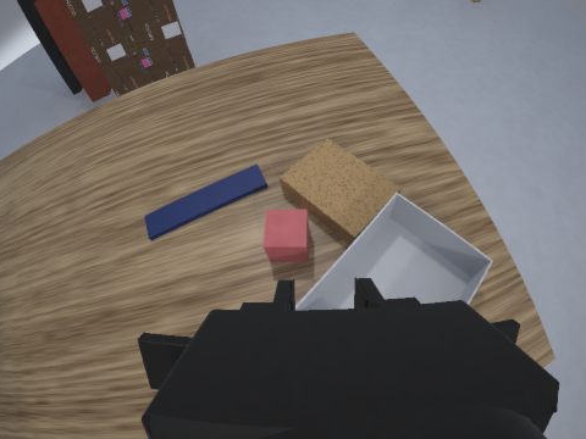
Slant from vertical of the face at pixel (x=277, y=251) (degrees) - 2°
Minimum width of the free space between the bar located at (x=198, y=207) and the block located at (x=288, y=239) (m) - 0.050 m
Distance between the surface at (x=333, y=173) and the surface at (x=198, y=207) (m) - 0.152 m
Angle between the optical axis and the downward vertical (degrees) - 29°
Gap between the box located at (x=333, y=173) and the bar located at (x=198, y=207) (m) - 0.017 m
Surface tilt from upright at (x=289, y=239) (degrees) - 90°
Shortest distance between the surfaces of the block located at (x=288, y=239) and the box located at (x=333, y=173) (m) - 0.013 m
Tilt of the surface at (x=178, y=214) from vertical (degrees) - 90°
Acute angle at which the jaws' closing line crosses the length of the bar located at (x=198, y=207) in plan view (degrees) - 25°
